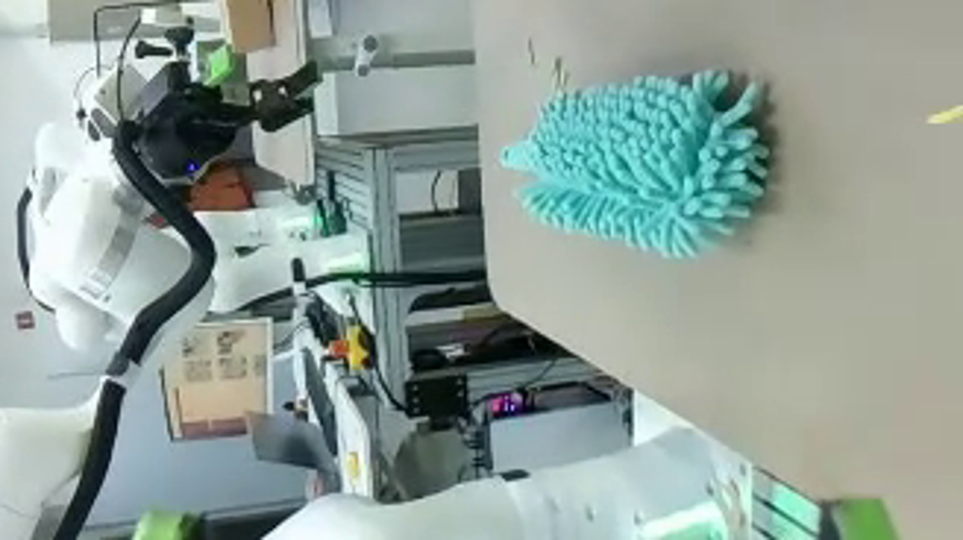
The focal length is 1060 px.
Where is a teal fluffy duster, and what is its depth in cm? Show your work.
Location: (653, 165)
Opposite edges: (629, 84), (643, 248)
Size in pixels = sqrt((643 - 629)^2 + (248 - 84)^2) = 165 px
Actual size ≈ 10.7 cm
Distance from the camera = focal length * actual size / size in pixels = 1060 * 10.7 / 165 = 68.7 cm
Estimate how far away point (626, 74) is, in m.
0.758
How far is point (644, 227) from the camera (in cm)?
66.0
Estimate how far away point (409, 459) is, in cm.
293.3
